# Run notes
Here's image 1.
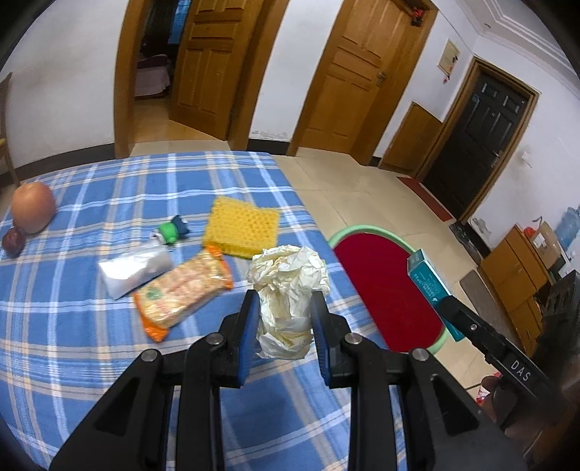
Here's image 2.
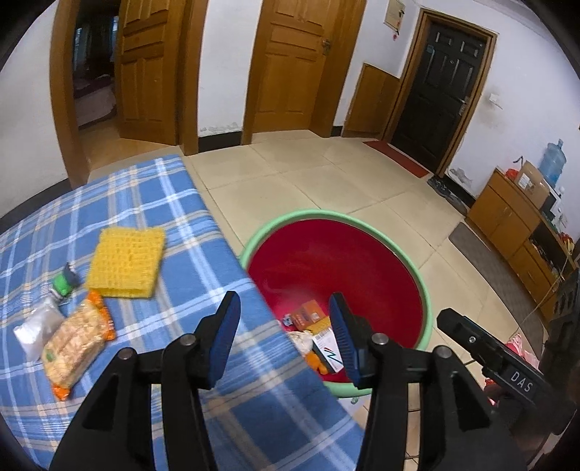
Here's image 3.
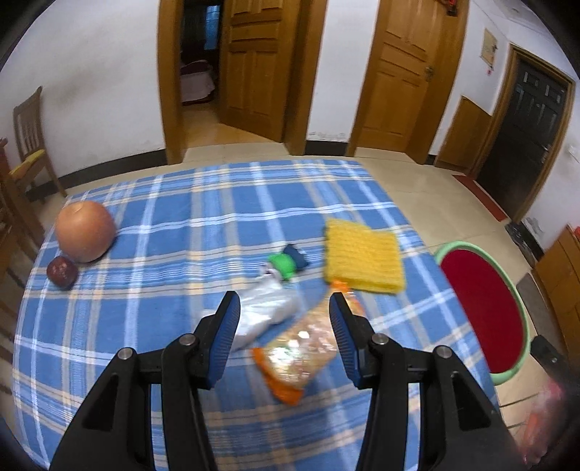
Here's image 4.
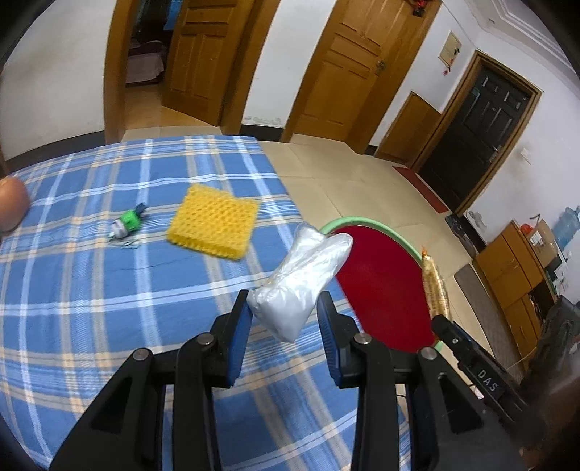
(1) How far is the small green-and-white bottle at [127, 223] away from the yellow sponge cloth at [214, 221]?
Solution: Somewhere around 8.8 centimeters.
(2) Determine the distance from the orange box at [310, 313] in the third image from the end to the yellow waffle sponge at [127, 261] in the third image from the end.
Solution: About 33.1 centimeters.
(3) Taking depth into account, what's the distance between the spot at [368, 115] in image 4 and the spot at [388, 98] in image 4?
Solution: About 28.9 centimeters apart.
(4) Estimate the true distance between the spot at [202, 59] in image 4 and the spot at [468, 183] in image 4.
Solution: They're about 293.4 centimeters apart.
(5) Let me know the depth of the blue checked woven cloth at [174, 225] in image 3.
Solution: Approximately 23.0 centimeters.
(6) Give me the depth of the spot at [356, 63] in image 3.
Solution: Approximately 108.6 centimeters.
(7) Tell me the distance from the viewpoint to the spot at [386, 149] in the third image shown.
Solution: That's 192.3 centimeters.
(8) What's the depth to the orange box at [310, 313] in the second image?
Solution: Depth: 40.8 centimeters.
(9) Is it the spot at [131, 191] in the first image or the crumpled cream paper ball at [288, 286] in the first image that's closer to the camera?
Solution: The crumpled cream paper ball at [288, 286] in the first image is closest.
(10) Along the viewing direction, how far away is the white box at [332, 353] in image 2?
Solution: Estimated at 37.0 centimeters.
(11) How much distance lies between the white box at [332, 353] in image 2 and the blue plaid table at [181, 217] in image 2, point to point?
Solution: Close to 34.0 centimeters.
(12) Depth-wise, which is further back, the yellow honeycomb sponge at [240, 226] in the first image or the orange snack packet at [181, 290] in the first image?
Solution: Looks like the yellow honeycomb sponge.
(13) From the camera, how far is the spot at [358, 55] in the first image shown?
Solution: Roughly 135.9 centimeters.
